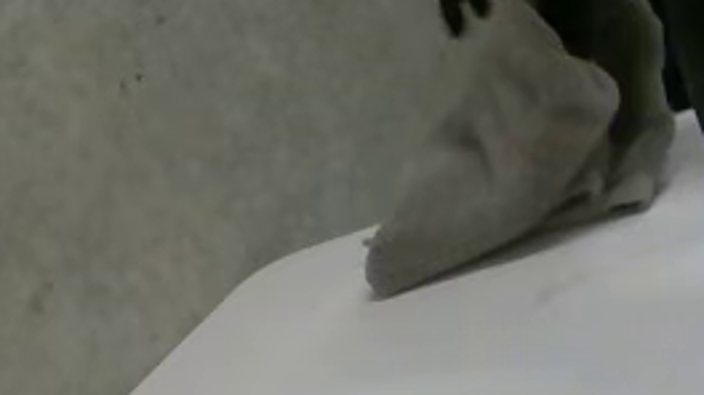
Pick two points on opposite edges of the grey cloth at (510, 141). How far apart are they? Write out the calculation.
Physical size: about 12.6 cm
Opposite edges: (472, 32), (541, 228)
Size in the image = sqrt((541 - 472)^2 + (228 - 32)^2) = 208 px
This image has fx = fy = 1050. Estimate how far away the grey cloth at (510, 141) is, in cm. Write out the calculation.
Distance = focal length * physical size / size in the image = 1050 * 12.6 / 208 = 63.6 cm
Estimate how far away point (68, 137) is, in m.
0.873
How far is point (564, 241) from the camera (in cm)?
62.3
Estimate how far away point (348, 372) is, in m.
0.630
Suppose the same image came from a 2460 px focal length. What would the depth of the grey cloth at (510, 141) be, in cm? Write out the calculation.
Distance = focal length * physical size / size in the image = 2460 * 12.6 / 208 = 149.0 cm
